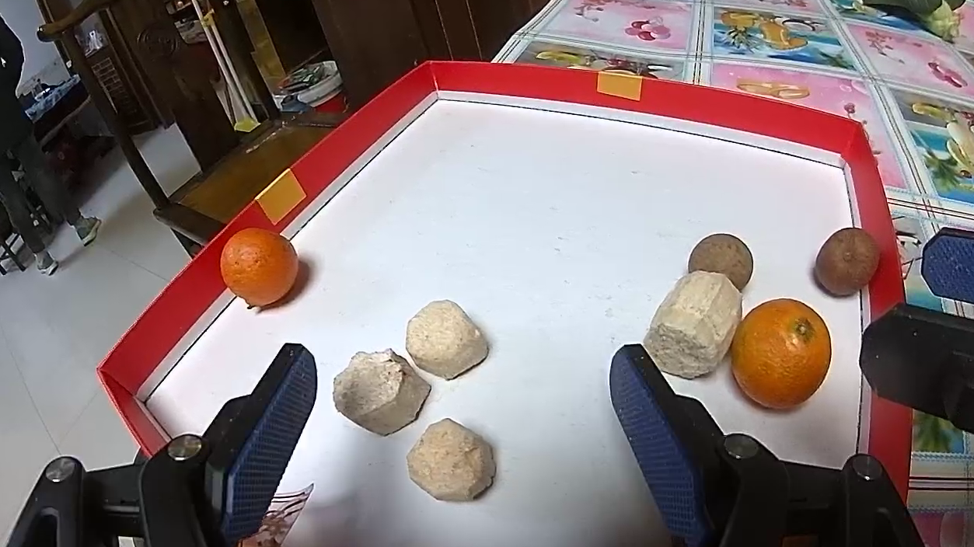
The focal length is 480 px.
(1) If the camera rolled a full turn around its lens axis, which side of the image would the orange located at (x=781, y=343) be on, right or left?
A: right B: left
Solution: A
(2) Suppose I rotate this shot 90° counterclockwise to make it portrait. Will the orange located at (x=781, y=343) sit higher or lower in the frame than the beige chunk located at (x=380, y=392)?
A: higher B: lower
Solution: A
